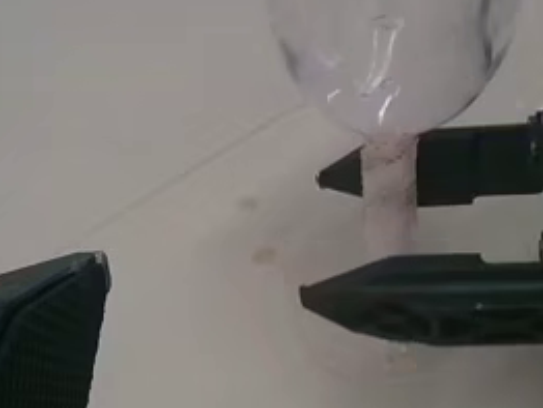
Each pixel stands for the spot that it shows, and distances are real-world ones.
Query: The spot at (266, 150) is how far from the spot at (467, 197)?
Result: 123 mm
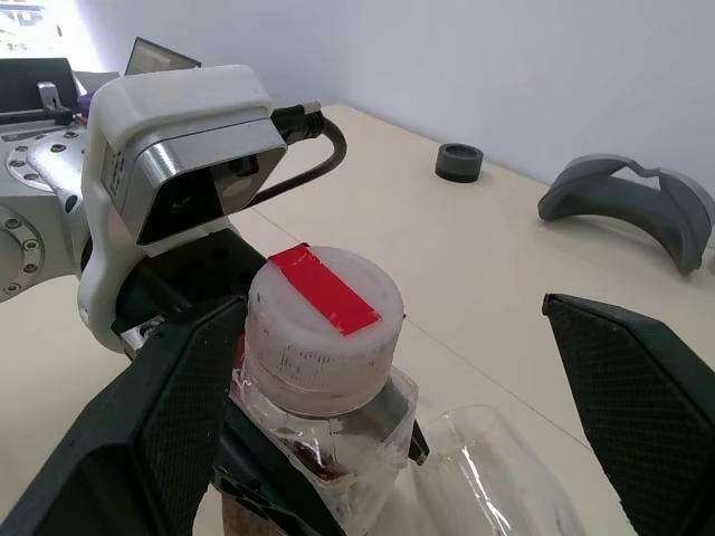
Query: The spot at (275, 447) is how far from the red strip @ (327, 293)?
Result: 42 mm
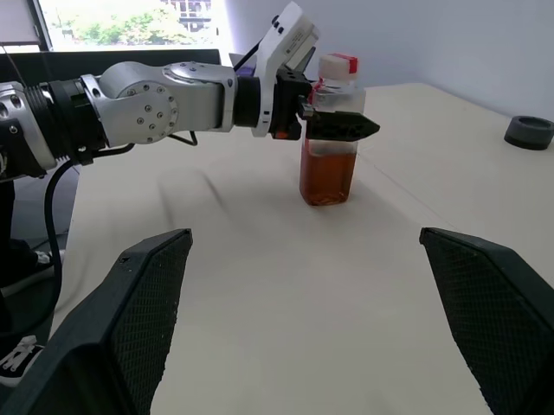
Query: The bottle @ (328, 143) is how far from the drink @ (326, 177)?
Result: 44 mm
